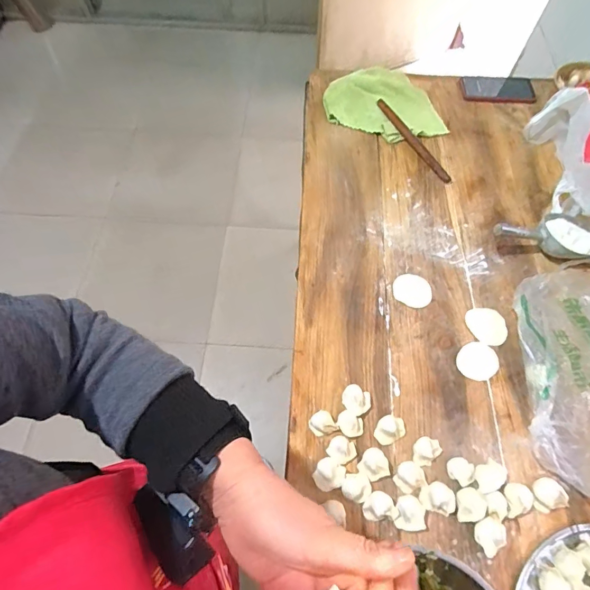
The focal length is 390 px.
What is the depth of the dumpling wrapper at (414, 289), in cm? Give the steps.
Edges: (392, 291), (432, 291)
Real span ≈ 6.9 cm
Apparent span = 432 − 392 = 40 px
Depth = focal length × real span ÷ apparent span = 390 × 6.9 ÷ 40 = 67.3 cm
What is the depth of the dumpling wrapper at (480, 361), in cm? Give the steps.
Edges: (455, 362), (499, 362)
Real span ≈ 7.0 cm
Apparent span = 499 − 455 = 44 px
Depth = focal length × real span ÷ apparent span = 390 × 7.0 ÷ 44 = 62.0 cm
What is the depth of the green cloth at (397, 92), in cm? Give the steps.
Edges: (325, 89), (449, 132)
Real span ≈ 29.7 cm
Apparent span = √((449 − 325)² + (132 − 89)²) = 131 px
Depth = focal length × real span ÷ apparent span = 390 × 29.7 ÷ 131 = 88.4 cm
